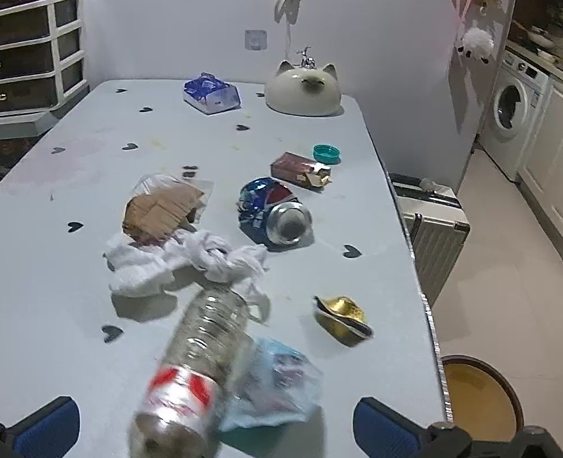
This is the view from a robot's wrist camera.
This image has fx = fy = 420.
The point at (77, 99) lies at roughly 100 cm from the camera.
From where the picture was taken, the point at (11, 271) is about 46 cm away.
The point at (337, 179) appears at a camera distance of 71 cm.
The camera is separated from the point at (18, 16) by 73 cm.
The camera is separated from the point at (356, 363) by 42 cm.
